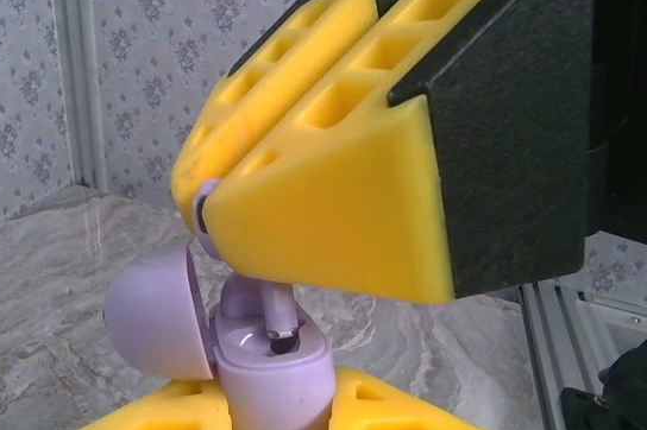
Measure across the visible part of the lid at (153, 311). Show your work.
True size ≈ 2.1 cm
Edge pixels: (142, 257), (168, 378)
Apparent size = sqrt((168 - 142)^2 + (378 - 257)^2) = 124 px
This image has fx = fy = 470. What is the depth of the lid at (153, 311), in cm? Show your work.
Distance from the camera = focal length * true size / apparent size = 470 * 2.1 / 124 = 8.0 cm
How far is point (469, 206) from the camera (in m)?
0.069
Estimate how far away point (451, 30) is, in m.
0.064
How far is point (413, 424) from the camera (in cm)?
6.9
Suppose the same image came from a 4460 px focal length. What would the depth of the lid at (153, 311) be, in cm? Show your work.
Distance from the camera = focal length * true size / apparent size = 4460 * 2.1 / 124 = 75.5 cm
